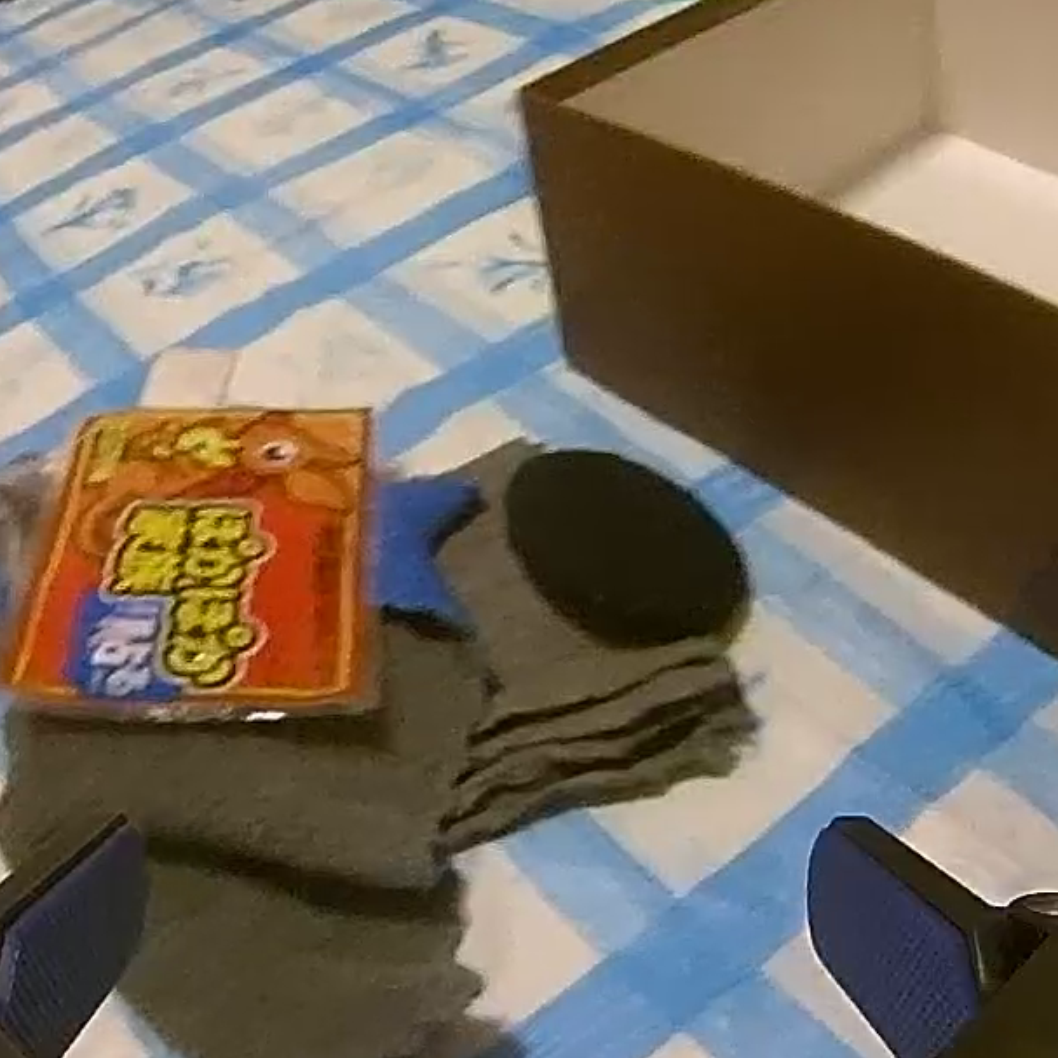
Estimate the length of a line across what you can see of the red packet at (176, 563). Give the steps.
Physical size: about 10.2 cm
Edge pixels: (37, 563), (363, 563)
Apparent size = 363 - 37 = 326 px
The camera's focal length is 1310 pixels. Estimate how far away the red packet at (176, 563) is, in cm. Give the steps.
Distance = focal length * physical size / apparent size = 1310 * 10.2 / 326 = 41.0 cm
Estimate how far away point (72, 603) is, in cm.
37.7
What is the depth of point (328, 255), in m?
0.598
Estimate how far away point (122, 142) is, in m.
0.742
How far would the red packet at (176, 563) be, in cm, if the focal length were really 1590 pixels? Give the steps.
Distance = focal length * physical size / apparent size = 1590 * 10.2 / 326 = 49.7 cm
